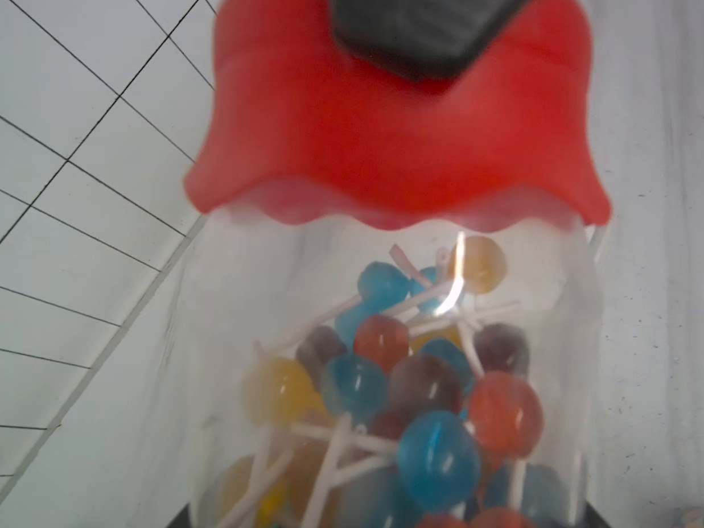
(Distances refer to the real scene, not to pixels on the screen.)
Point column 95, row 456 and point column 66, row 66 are 34.8 cm apart.
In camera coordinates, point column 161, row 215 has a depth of 48.1 cm.
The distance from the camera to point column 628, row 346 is 25.7 cm.
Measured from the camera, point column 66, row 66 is 36.9 cm away.
